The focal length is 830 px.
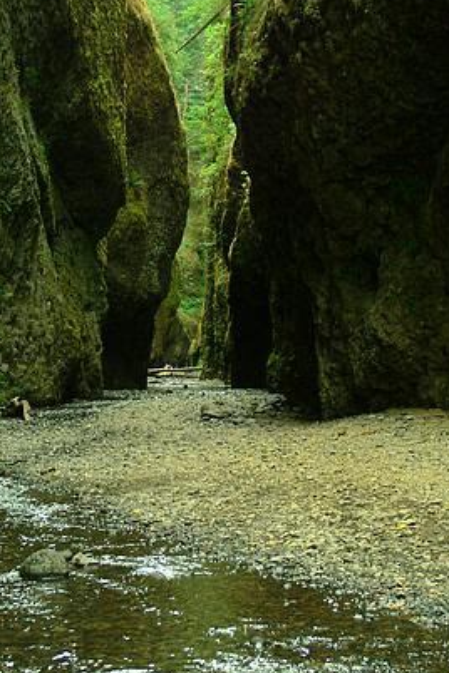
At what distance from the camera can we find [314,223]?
493 inches

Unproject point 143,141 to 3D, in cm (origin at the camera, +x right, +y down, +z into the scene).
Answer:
(-275, -660, 2791)

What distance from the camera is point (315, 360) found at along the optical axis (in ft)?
46.1

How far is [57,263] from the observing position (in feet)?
62.5

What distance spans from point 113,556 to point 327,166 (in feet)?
26.5

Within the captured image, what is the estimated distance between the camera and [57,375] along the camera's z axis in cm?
1697

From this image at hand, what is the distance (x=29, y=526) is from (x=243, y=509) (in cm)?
144

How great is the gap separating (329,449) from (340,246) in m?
4.39

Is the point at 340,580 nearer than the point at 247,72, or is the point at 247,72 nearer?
the point at 340,580

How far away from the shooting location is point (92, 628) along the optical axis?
3414 mm

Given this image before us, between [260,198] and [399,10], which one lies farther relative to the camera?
[260,198]

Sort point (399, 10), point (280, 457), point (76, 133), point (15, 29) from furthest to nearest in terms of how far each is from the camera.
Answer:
point (76, 133) > point (15, 29) > point (399, 10) > point (280, 457)

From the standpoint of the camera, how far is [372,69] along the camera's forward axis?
10.5 meters

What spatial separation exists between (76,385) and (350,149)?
33.6ft

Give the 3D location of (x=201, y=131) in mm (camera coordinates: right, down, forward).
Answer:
(-1099, -9963, 40181)

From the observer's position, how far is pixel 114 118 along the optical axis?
67.7ft

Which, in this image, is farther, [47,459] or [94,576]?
[47,459]

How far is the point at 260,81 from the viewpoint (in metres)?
12.5

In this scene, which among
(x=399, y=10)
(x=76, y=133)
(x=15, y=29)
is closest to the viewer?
(x=399, y=10)

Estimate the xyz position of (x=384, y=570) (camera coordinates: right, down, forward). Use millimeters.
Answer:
(803, 1174, 4264)

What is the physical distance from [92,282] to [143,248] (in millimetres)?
6904

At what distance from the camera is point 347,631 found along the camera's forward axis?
3.45 m

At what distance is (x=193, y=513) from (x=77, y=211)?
53.1 feet
